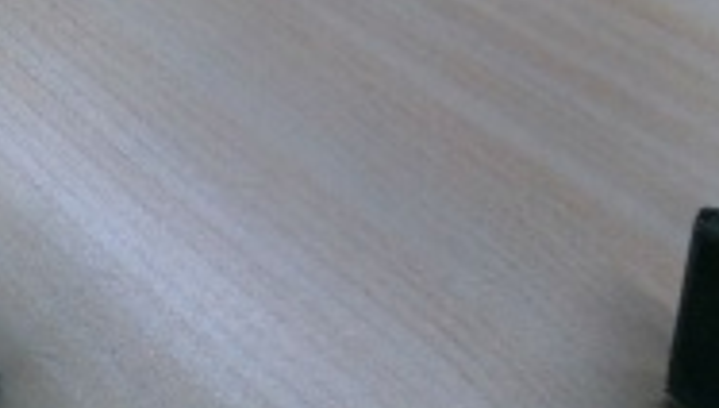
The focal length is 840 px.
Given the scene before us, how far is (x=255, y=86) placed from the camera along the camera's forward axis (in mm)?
121

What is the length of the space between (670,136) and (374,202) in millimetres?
43

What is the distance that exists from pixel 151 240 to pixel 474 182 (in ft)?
0.15

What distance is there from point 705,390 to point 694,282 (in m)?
0.01

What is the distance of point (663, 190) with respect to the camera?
11.9cm

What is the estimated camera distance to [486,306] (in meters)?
0.11

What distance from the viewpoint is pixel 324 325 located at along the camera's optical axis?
0.10 meters

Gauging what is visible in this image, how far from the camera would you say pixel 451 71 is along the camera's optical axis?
0.412 ft

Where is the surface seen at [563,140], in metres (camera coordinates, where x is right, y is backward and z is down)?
(0.028, -0.122, -0.009)

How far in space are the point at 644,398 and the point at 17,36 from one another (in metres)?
0.10

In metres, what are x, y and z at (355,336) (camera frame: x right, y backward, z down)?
(-0.001, -0.105, 0.017)

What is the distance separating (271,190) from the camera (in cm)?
11.3

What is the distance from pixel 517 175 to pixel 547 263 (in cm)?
1.3

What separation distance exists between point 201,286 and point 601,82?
0.07 m

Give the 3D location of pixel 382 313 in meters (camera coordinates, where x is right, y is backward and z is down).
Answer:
(0.003, -0.107, 0.014)

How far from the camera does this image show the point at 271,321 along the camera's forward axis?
105 millimetres

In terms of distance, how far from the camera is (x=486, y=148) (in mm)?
120

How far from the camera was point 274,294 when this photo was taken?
4.19 inches
